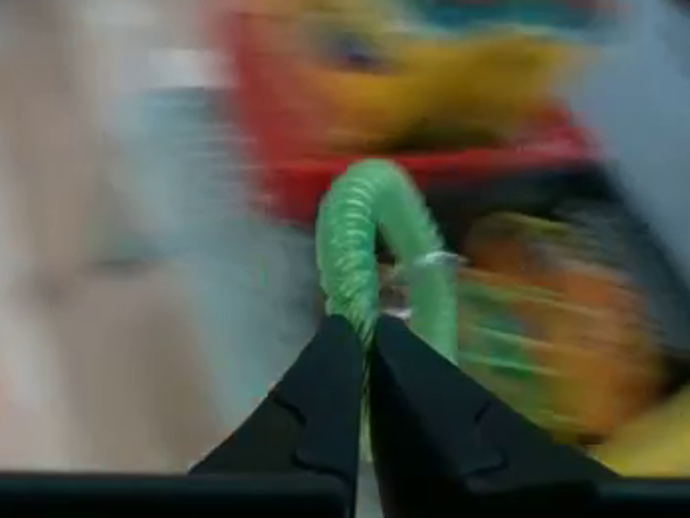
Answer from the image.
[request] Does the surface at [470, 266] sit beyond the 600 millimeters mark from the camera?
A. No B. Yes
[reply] A.
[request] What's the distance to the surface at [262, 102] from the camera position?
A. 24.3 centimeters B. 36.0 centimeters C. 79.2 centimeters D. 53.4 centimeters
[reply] A.
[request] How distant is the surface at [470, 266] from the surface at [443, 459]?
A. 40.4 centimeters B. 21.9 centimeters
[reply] B.
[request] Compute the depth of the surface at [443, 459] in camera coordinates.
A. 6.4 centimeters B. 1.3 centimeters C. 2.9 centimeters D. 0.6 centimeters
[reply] A.
